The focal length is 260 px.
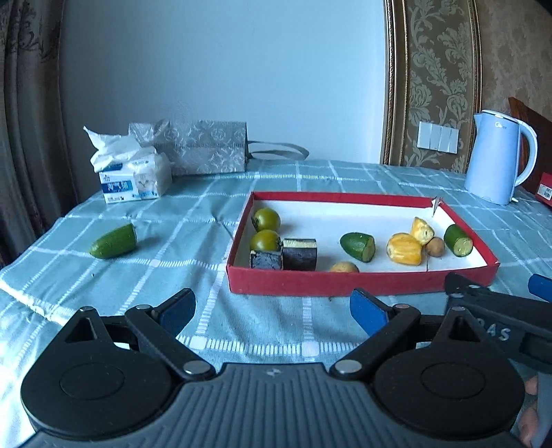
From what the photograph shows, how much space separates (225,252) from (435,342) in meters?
0.270

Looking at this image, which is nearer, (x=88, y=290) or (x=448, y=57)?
(x=88, y=290)

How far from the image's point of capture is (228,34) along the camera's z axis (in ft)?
2.136

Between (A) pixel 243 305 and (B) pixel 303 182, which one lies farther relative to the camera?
(B) pixel 303 182

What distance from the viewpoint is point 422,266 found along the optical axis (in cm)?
27.7

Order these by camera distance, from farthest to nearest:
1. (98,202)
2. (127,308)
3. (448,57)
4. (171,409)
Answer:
(448,57), (98,202), (127,308), (171,409)

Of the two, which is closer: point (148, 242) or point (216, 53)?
point (148, 242)

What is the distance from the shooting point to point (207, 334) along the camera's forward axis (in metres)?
0.200

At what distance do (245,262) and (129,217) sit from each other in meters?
0.247

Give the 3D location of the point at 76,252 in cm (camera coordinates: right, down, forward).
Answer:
(-29.0, 3.4, 29.8)

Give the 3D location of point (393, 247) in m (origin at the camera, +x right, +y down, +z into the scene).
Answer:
(0.144, 0.021, 0.286)

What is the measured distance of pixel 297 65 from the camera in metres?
0.695

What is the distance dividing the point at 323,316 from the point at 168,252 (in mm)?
204

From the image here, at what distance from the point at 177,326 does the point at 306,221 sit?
28.4 centimetres

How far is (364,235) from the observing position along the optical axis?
11.10 inches

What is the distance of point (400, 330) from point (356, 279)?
0.151m

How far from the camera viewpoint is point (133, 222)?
1.237 feet

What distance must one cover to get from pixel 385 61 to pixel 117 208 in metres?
0.827

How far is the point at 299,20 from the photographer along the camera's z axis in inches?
24.31

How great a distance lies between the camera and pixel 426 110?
0.674 metres

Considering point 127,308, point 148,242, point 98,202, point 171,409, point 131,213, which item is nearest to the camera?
point 171,409

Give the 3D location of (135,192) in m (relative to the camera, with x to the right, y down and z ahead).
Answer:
(-0.269, -0.072, 0.450)

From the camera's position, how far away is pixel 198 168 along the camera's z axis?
0.557 m
